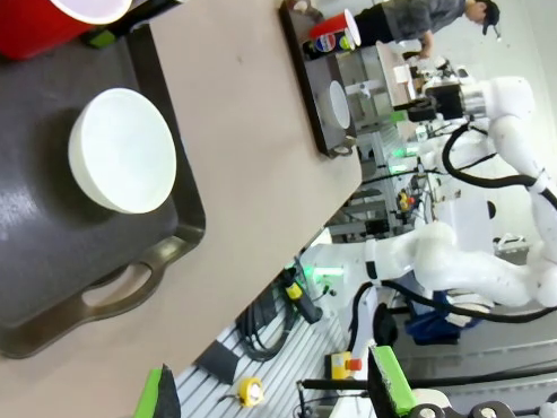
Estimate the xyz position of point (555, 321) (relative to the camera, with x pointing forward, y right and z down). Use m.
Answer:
(3.159, 2.636, 1.043)

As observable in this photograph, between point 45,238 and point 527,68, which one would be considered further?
point 527,68

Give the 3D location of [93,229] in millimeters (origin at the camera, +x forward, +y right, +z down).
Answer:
(351, -171, 19)

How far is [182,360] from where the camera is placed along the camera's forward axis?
43.2cm

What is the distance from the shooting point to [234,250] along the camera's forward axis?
0.562m

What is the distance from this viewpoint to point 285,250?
701mm

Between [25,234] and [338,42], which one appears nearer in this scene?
[25,234]

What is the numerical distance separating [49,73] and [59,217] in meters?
0.134

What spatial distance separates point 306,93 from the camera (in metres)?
0.890

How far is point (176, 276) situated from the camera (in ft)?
1.471

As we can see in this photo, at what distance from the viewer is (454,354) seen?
330.6cm

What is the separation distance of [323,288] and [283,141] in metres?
0.502

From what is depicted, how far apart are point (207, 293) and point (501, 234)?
391.5 cm

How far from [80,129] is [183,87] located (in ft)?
0.783

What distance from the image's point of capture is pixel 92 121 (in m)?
0.302

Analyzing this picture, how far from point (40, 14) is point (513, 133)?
2.917ft

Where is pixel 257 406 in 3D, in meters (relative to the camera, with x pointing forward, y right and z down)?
(0.797, -0.041, 0.416)

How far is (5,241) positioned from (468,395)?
333.2 centimetres

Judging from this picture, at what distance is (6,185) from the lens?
27.4 centimetres

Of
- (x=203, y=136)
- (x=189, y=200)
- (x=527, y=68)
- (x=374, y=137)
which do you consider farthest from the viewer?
(x=527, y=68)

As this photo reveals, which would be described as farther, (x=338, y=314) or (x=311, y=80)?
(x=338, y=314)

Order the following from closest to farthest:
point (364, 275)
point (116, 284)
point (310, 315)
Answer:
point (116, 284) < point (310, 315) < point (364, 275)

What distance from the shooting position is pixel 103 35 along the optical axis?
364 mm
